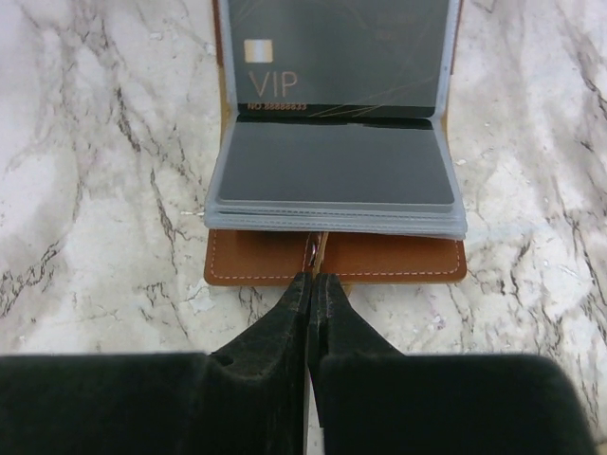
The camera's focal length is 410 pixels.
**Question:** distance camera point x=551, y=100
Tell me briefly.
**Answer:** Maybe 19.7 cm.

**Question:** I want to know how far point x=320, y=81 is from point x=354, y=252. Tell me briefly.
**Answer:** roughly 7.2 cm

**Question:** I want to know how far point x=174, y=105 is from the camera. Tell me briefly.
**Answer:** Close to 19.3 cm.

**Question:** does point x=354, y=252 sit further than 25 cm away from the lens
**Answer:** no

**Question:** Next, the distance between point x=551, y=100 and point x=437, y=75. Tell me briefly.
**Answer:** Roughly 7.5 cm.

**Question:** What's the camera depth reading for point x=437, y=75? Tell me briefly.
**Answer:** Estimated at 16.7 cm.

